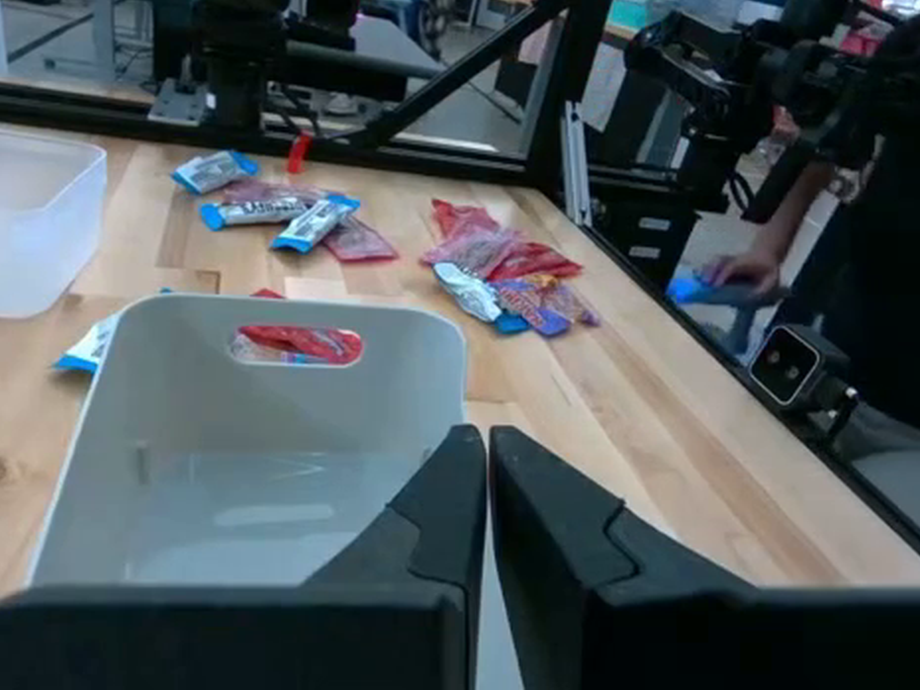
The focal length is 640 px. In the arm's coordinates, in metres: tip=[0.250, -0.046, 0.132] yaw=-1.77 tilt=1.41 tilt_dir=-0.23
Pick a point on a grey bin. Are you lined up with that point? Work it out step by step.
Grey bin: pixel (266, 453)
Going straight down, the gripper lands: below the image
Error right in the image ≈ -0.061 m
Error up in the image ≈ 0.148 m
Image right, in the arm's axes = (cos(yaw), sin(yaw)) = (cos(-1.77), sin(-1.77)) = (-0.198, -0.980)
Image up, in the arm's axes = (-sin(yaw), cos(yaw)) = (0.980, -0.198)
Move = error right × image right + error up × image up = -0.061 × (-0.198, -0.980) + 0.148 × (0.980, -0.198) = (0.157, 0.030) m
New position = tip + move = (0.250, -0.046) + (0.157, 0.030) = (0.407, -0.016) m
Distance to move = √(0.157² + 0.030²) = 0.160 m
Lined up (within 0.02 m)? 0.160 ≥ 0.02, so no
